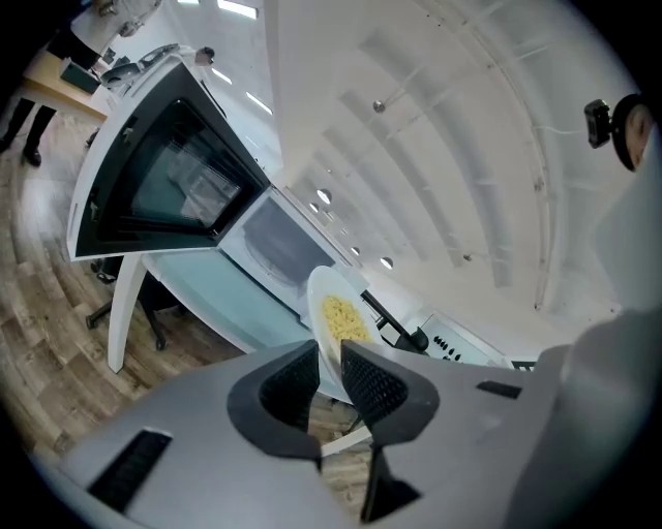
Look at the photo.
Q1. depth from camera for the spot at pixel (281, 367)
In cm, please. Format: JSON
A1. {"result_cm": 7.1}

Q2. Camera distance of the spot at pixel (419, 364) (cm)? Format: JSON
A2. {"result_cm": 6.5}

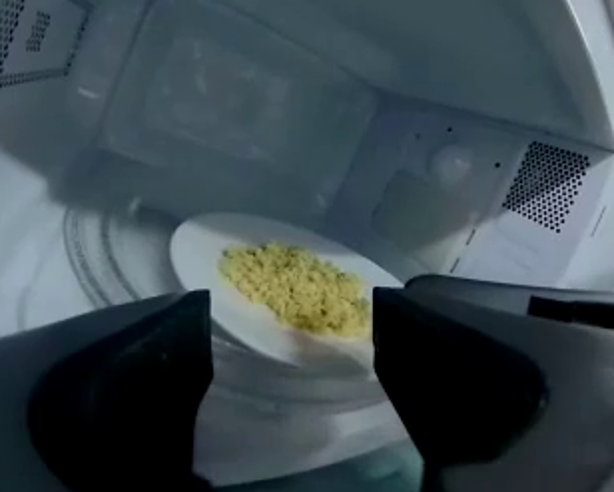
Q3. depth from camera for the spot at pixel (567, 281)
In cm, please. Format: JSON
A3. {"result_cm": 17.9}

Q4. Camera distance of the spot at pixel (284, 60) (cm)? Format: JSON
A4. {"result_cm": 27.7}

